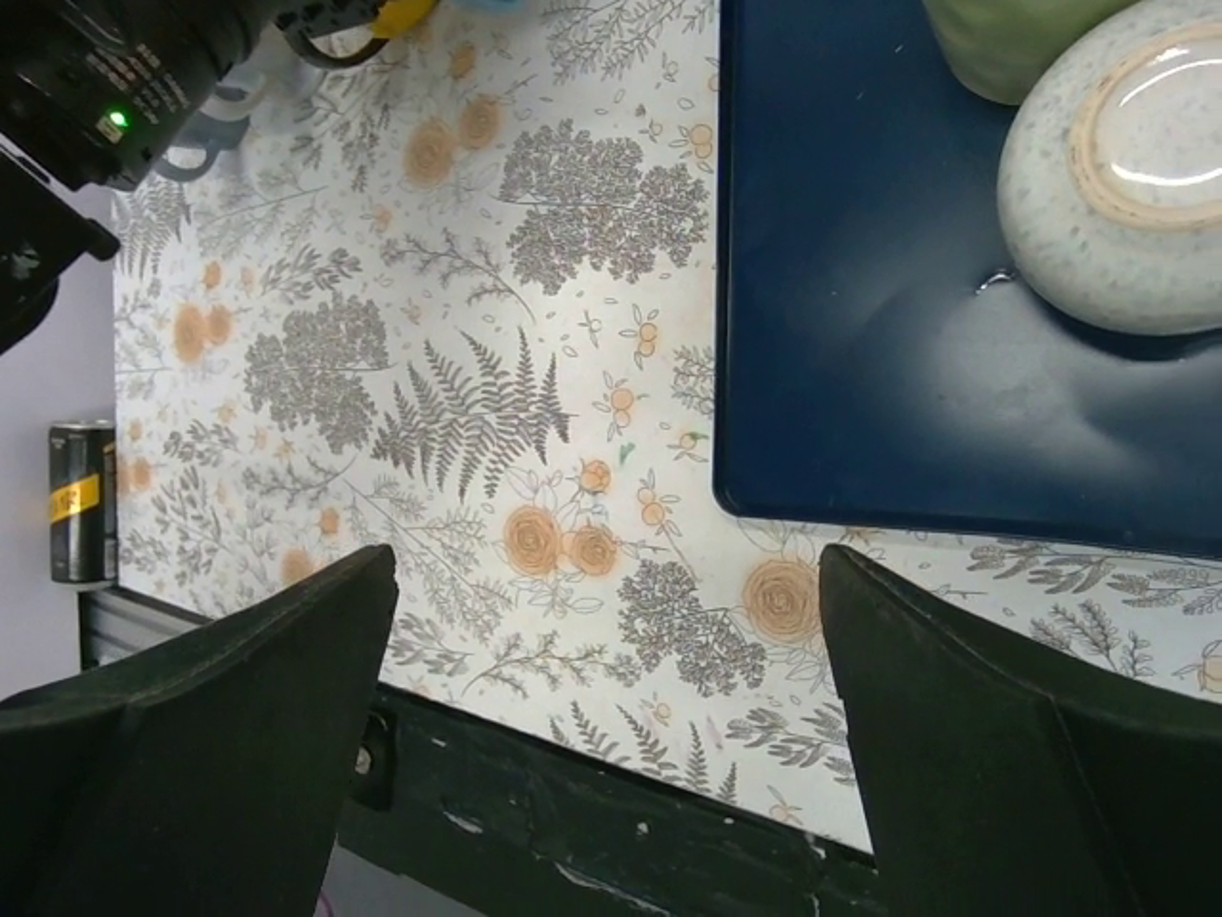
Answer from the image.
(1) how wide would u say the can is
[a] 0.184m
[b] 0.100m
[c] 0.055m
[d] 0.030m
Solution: c
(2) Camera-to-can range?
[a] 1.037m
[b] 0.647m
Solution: b
